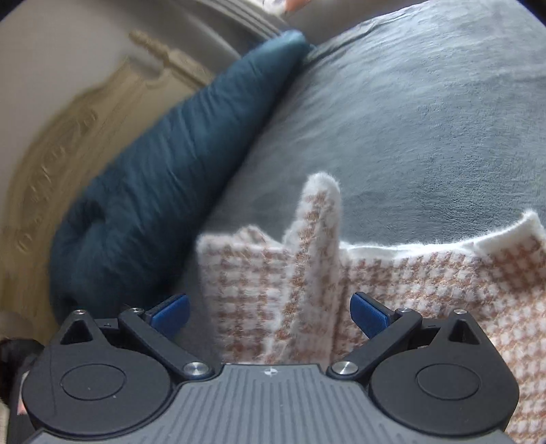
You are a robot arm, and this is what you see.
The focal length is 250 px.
Prompt: please estimate depth for the carved cream headboard seen at [68, 130]
Reply in plain English.
Response: Measured from the camera, the carved cream headboard seen at [68, 130] is 86.7 cm away.

Prompt: Is point [176, 170] farther from the camera than point [217, 32]? Yes or no?
Response: no

Prompt: how far away is the teal pillow seen at [163, 153] from the carved cream headboard seen at [68, 130]
Reply in plain English.
Response: Going straight from the carved cream headboard seen at [68, 130] to the teal pillow seen at [163, 153] covers 72.6 cm.

Prompt: Where along the depth axis is the teal pillow seen at [163, 153], counting from the camera? Reply in plain English.
Response: From where the picture was taken, the teal pillow seen at [163, 153] is about 70.0 cm away.

Prompt: From the camera, how far is point [225, 197]? Reply in plain English.
Response: Seen from the camera, point [225, 197] lies at a depth of 70.0 cm.

Prompt: Point [134, 237] — depth? Reply in plain English.
Response: The camera depth at point [134, 237] is 62.7 cm.

Prompt: Please tell me the depth of point [407, 415] as seen from the camera. Reply in plain English.
Response: The image puts point [407, 415] at a depth of 3.8 cm.

Prompt: Is point [80, 189] or point [236, 171] the nearer one? Reply in plain English.
Response: Of point [80, 189] and point [236, 171], nearest the camera position is point [236, 171].

